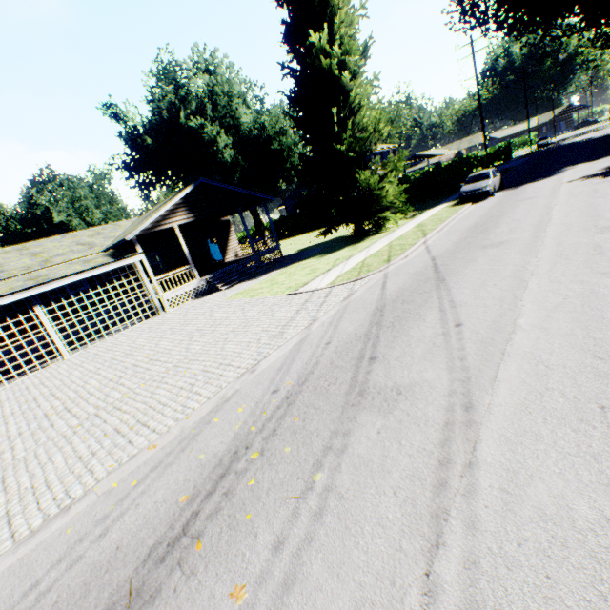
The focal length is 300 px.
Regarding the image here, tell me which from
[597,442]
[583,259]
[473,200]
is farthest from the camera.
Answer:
[473,200]

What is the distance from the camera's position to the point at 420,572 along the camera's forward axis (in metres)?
2.45

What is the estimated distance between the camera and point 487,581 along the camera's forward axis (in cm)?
227

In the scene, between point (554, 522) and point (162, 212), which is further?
point (162, 212)

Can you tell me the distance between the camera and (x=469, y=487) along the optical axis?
2953mm

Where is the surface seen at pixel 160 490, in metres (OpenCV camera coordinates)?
(-2.00, 2.57, 4.23)

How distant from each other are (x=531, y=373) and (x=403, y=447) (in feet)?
6.83

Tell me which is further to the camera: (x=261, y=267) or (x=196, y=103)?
(x=196, y=103)

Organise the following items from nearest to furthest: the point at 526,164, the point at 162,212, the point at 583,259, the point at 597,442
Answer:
the point at 597,442 < the point at 583,259 < the point at 162,212 < the point at 526,164

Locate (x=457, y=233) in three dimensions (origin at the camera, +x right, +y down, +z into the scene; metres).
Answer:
(6.63, -3.12, 13.22)

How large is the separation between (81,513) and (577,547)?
5685mm

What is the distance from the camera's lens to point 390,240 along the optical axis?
16.0m

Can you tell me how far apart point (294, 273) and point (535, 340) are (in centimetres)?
1288

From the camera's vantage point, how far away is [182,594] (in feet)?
9.37

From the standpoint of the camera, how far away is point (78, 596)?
10.4 ft

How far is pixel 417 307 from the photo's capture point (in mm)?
7223

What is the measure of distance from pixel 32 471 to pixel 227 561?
514cm

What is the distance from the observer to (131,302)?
20.8 metres

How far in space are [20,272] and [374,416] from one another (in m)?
20.1

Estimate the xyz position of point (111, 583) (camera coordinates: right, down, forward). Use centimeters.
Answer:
(-201, 290, 318)

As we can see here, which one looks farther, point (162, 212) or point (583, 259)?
point (162, 212)

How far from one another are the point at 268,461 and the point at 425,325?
159 inches

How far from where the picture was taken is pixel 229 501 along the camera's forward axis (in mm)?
3682
